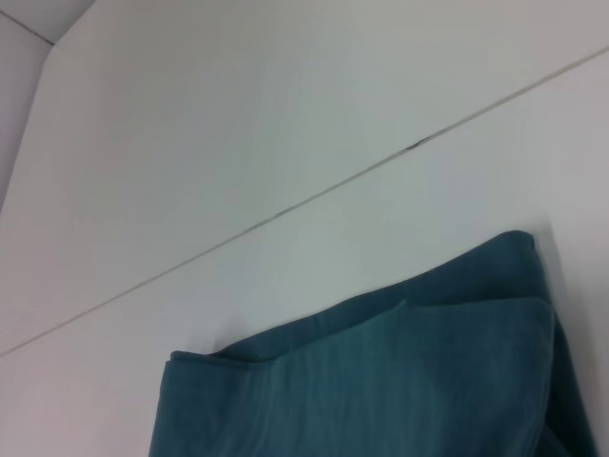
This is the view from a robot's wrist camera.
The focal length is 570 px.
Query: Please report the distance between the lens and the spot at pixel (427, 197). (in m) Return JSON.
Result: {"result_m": 0.321}
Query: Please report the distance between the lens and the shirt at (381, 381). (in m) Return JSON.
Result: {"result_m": 0.257}
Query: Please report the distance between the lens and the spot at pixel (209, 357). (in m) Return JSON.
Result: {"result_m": 0.352}
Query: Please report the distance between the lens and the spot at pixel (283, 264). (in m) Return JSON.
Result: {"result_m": 0.381}
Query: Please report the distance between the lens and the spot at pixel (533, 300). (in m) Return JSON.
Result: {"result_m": 0.231}
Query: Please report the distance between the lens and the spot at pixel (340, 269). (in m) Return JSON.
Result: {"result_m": 0.344}
